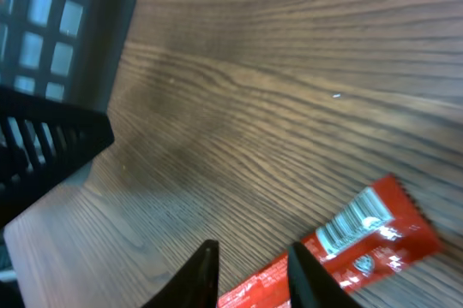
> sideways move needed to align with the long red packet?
50 mm right
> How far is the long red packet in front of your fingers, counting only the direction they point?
18 mm
